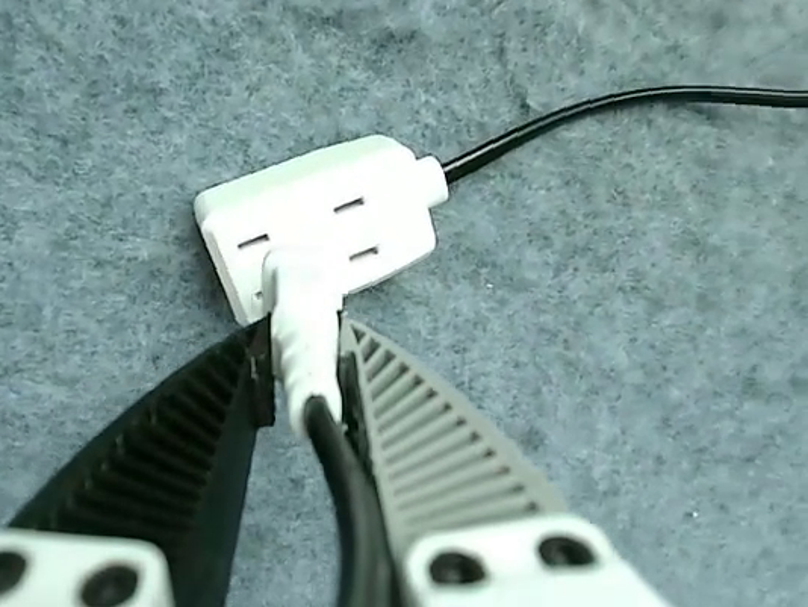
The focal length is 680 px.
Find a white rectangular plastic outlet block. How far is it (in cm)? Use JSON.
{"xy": [356, 199], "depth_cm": 14.7}
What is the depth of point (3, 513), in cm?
17.1
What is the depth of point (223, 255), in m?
0.142
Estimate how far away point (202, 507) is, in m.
0.087
